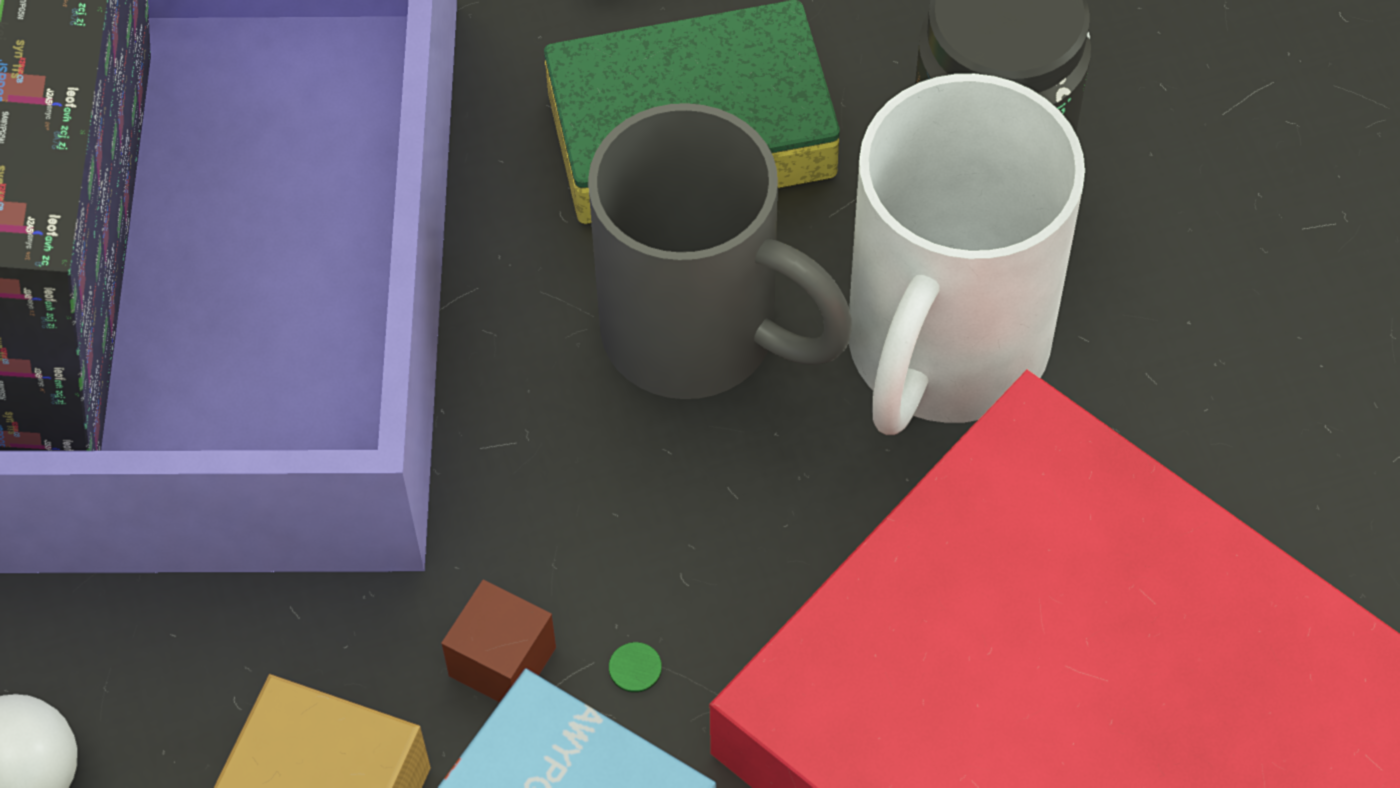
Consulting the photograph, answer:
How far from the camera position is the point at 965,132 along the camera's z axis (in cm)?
98.4

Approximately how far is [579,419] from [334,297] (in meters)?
0.109

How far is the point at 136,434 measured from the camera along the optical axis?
1015 mm

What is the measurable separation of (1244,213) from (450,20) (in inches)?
12.77

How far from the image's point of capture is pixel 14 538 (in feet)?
3.170

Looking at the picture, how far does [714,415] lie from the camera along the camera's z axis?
40.15 inches

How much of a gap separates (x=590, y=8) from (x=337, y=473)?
279 millimetres

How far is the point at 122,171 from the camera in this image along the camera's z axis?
1.016 m

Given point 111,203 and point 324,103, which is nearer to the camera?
point 111,203

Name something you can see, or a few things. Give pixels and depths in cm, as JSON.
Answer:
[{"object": "coin", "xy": [635, 667], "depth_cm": 96.6}]

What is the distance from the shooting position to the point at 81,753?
954mm

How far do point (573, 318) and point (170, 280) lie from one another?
15.7 cm

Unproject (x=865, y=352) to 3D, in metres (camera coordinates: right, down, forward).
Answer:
(0.061, -0.015, 1.011)

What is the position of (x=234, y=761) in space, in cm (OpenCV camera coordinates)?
(-15.6, 12.3, 90.9)

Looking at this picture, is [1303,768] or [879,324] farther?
[879,324]

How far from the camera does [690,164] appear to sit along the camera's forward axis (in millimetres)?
1001

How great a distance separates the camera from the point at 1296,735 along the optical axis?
905 mm

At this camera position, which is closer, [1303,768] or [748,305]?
[1303,768]
